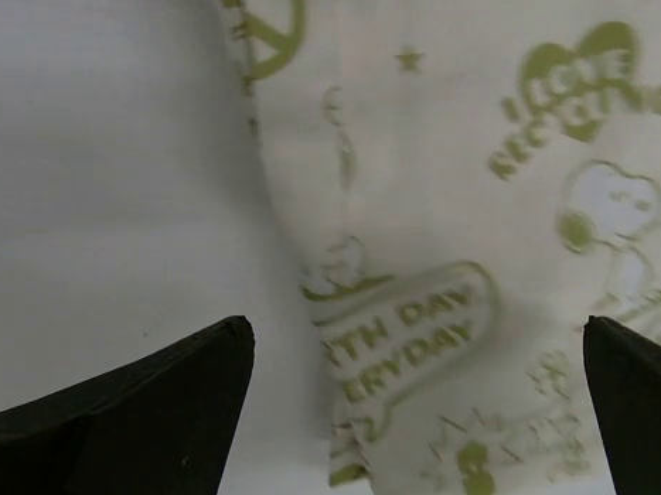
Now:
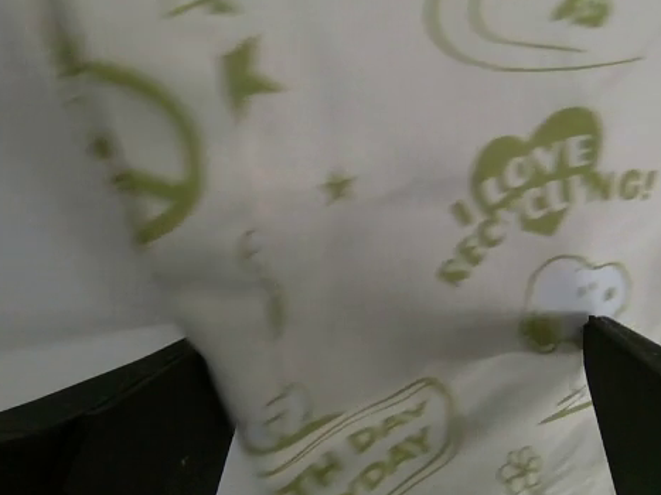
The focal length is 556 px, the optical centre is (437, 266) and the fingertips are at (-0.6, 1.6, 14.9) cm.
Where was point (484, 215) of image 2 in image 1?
[531, 115]
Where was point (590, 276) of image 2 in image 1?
[625, 184]
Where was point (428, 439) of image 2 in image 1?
[470, 330]
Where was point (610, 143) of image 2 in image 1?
[645, 59]
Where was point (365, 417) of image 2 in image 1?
[414, 289]
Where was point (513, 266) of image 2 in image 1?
[554, 167]
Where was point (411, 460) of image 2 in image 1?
[452, 347]
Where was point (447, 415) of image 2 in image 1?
[488, 303]
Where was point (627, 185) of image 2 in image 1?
[660, 101]
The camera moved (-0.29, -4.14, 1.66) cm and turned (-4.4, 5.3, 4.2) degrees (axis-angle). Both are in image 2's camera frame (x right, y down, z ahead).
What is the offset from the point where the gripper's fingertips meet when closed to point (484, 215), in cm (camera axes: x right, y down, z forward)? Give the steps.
Match in image 1: (531, 115)
Lens distortion: small
Without the rotation = (531, 115) rotated by (4.4, -5.3, -4.2) degrees = (467, 65)
Parallax in y = 65 - 215 = -150 px
Pixels from centre = 65 - 266 = -201 px
Depth = (focal length * move down - pixels from centre * move ahead) / parallax = (556 * (-4.14) - (-201) * 1.66) / (-150) = (-2301.84 - (-333.66)) / (-150) = -1968.18 / (-150) = 13.1 cm
Right of the camera = (x - centre x) * depth / focal length = (484 - 437) * 13.1 / 556 = 1.1 cm
Down from the camera = (y - centre y) * depth / focal length = (215 - 266) * 13.1 / 556 = -1.2 cm
Offset = (right, down, depth) - fingertips = (1.1, -1.2, 13.1) - (-0.6, 1.6, 14.9) = (1.7, -2.8, -1.8) cm
Would closing now pinch that exact spot? no
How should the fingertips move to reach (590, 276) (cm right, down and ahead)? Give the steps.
Match in image 1: (625, 184)
Lens distortion: small
Without the rotation = (625, 184) rotated by (4.4, -5.3, -4.2) degrees = (564, 131)
Parallax in y = 131 - 276 = -145 px
Pixels from centre = 131 - 266 = -135 px
Depth = (focal length * move down - pixels from centre * move ahead) / parallax = (556 * (-4.14) - (-135) * 1.66) / (-145) = (-2301.84 - (-224.1)) / (-145) = -2077.74 / (-145) = 14.3 cm
Right of the camera = (x - centre x) * depth / focal length = (590 - 437) * 14.3 / 556 = 3.9 cm
Down from the camera = (y - centre y) * depth / focal length = (276 - 266) * 14.3 / 556 = 0.3 cm
Offset = (right, down, depth) - fingertips = (3.9, 0.3, 14.3) - (-0.6, 1.6, 14.9) = (4.5, -1.3, -0.6) cm
Would closing now pinch that exact spot? maybe
